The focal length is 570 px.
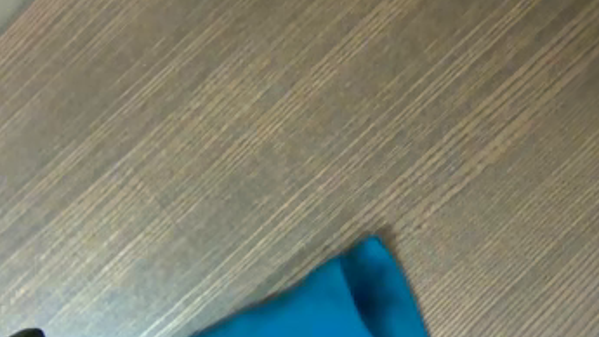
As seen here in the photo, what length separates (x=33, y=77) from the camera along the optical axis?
368mm

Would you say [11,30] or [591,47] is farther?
[11,30]

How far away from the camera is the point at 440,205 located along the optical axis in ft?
0.902

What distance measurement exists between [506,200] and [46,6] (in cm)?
31.0

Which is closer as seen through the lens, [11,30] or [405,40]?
[405,40]

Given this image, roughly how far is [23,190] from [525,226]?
293mm

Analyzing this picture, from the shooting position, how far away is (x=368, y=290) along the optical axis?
28.0 centimetres

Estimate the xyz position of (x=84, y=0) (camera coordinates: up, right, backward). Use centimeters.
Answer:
(10.7, -13.7, -36.5)

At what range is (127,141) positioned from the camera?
0.338 m

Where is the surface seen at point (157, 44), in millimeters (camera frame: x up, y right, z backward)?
(75, -85, -342)

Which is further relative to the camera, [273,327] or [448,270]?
[273,327]

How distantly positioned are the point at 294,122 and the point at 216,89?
52 millimetres

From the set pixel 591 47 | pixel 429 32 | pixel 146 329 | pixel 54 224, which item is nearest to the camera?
pixel 591 47

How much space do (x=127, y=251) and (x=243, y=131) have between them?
0.096 metres

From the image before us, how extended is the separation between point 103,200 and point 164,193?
0.040 meters

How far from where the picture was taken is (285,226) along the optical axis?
0.982 ft

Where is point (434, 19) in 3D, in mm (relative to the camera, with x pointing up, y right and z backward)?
(78, 71, -290)

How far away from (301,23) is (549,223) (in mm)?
168

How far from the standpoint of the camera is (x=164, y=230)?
322 millimetres

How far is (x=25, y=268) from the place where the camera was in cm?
34.8

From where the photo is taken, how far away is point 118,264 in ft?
1.075

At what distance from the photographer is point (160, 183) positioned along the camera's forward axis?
0.327m

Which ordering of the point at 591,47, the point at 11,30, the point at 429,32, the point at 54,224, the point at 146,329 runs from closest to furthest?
the point at 591,47 < the point at 429,32 < the point at 146,329 < the point at 54,224 < the point at 11,30
